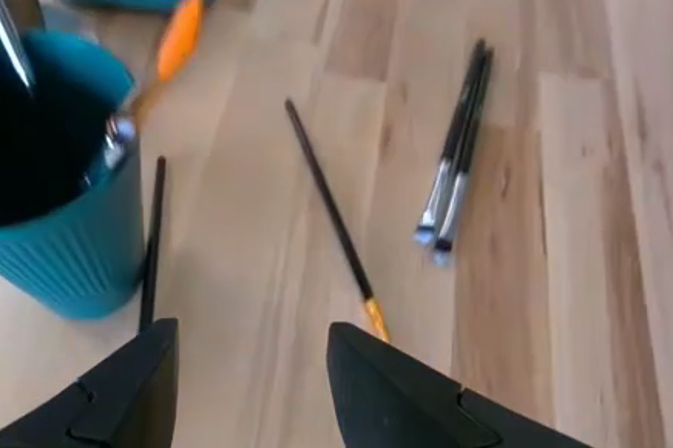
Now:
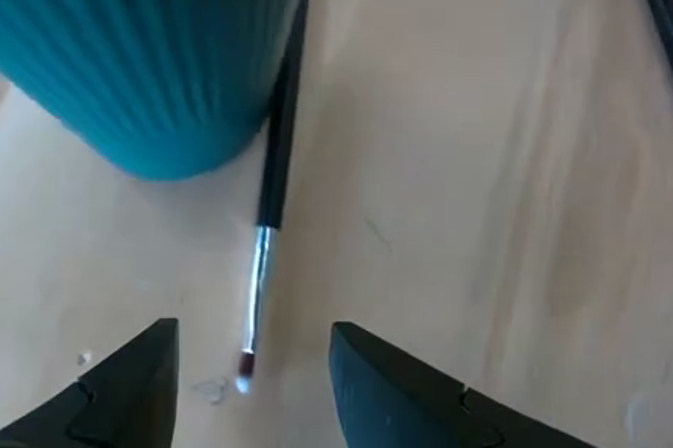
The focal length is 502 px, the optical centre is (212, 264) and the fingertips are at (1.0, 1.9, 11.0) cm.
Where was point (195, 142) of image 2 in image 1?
[102, 298]
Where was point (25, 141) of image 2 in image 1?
[2, 307]
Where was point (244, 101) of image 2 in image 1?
[125, 274]
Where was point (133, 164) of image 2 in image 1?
[68, 313]
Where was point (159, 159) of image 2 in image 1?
[83, 309]
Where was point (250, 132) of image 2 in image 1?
[131, 291]
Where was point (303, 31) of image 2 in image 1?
[159, 234]
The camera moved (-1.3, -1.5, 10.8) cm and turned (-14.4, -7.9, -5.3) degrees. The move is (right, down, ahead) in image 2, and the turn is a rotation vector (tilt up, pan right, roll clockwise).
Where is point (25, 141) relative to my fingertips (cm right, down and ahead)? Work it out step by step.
Same point in image 1: (2, 307)
Lens distortion: small
With the camera's turn undone = (2, 307) rotated by (14.4, 7.9, 5.3) degrees = (80, 165)
Shift in x = 80 - 25 = 55 px
Pixels from centre = 80 - 212 = -132 px
Depth = (focal length × move right - pixels from centre × move ahead) / shift = (502 × (-1.3) - (-132) × 10.8) / 55 = (-652.6 - (-1425.6)) / 55 = 773 / 55 = 14.1 cm
Right of the camera = (x - centre x) × depth / focal length = (25 - 212) × 14.1 / 502 = -5.3 cm
Down from the camera = (y - centre y) × depth / focal length = (141 - 264) × 14.1 / 502 = -3.5 cm
Offset = (right, down, depth) - fingertips = (-5.3, -3.5, 14.1) - (1.0, 1.9, 11.0) = (-6.3, -5.4, 3.1) cm
Between the fingers? no
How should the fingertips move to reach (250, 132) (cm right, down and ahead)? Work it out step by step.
Same point in image 1: (131, 291)
Lens distortion: small
With the camera's turn undone = (131, 291) rotated by (14.4, 7.9, 5.3) degrees = (204, 159)
Shift in x = 204 - 250 = -46 px
Pixels from centre = 204 - 212 = -8 px
Depth = (focal length × move right - pixels from centre × move ahead) / shift = (502 × (-1.3) - (-8) × 10.8) / (-46) = (-652.6 - (-86.4)) / (-46) = -566.2 / (-46) = 12.3 cm
Right of the camera = (x - centre x) × depth / focal length = (250 - 212) × 12.3 / 502 = 0.9 cm
Down from the camera = (y - centre y) × depth / focal length = (132 - 264) × 12.3 / 502 = -3.2 cm
Offset = (right, down, depth) - fingertips = (0.9, -3.2, 12.3) - (1.0, 1.9, 11.0) = (-0.1, -5.1, 1.3) cm
Between the fingers? no
